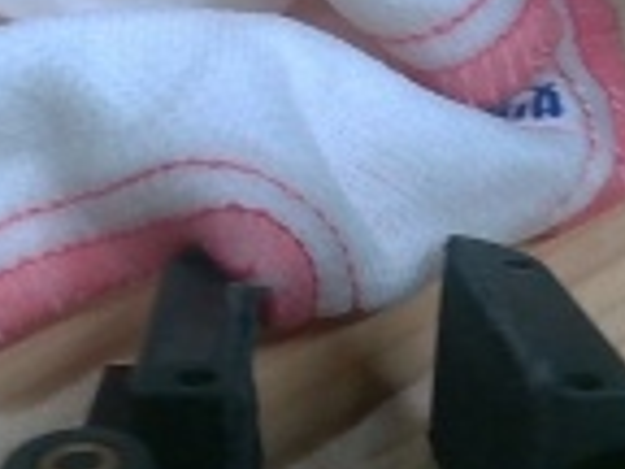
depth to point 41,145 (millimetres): 97
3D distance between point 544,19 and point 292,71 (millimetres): 37
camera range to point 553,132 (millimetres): 118
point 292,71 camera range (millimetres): 105
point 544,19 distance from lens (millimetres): 122
